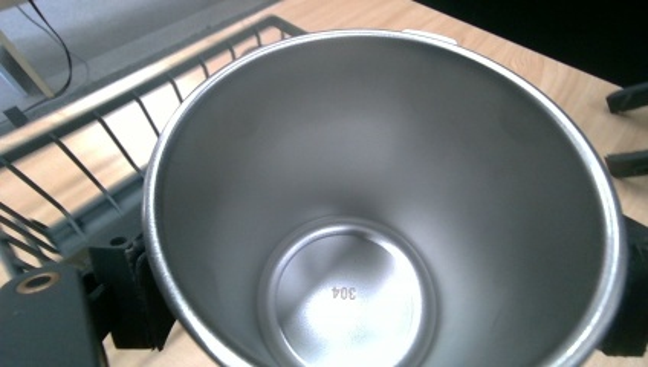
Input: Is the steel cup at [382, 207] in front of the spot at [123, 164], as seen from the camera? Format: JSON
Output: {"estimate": true}
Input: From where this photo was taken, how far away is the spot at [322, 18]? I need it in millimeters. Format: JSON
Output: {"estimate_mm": 468}
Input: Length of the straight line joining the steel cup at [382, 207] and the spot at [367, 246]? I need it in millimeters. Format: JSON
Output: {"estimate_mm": 16}
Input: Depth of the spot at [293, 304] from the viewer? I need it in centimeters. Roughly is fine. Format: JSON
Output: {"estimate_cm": 11}
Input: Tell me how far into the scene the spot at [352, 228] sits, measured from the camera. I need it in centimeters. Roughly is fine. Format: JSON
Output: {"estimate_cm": 13}
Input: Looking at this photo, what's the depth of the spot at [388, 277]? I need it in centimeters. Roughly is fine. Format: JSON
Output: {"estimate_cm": 11}
